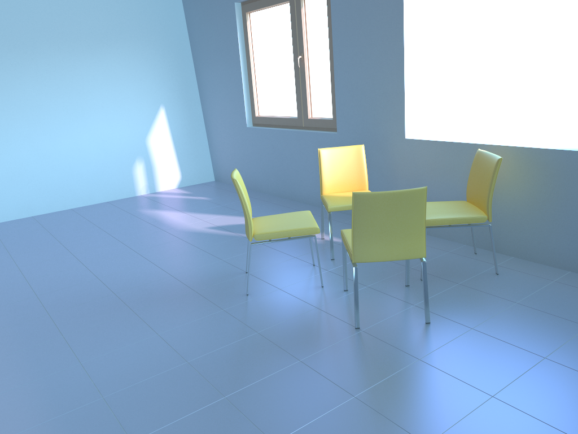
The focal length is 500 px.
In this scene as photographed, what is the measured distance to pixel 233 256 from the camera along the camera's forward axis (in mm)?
3642

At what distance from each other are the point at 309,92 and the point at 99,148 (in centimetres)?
250

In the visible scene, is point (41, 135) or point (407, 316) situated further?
point (41, 135)

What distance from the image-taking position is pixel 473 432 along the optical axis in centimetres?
174

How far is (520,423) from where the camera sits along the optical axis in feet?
5.79

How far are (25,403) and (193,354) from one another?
28.5 inches

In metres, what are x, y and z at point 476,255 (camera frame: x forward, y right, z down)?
(3.30, 1.23, 0.25)

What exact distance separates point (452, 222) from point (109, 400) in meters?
2.01

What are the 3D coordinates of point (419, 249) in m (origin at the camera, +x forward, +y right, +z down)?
(2.42, 0.63, 0.16)

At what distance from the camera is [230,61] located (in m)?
5.45

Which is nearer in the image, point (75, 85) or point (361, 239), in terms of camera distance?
point (361, 239)

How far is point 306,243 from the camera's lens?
378cm

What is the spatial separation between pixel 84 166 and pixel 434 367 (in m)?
4.57

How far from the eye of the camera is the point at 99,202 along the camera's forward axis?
18.5 ft

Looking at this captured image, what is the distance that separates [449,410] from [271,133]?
3699 mm

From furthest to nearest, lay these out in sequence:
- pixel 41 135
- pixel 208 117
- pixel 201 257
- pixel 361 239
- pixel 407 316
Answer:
pixel 208 117, pixel 41 135, pixel 201 257, pixel 407 316, pixel 361 239

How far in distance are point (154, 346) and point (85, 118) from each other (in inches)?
148

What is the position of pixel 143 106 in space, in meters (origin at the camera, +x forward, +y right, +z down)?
(5.81, -1.69, -1.28)

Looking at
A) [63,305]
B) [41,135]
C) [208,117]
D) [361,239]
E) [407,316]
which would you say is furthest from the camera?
[208,117]

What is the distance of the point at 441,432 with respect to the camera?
175 centimetres

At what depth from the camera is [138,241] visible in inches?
164

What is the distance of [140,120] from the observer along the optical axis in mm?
5801

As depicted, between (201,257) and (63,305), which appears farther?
(201,257)
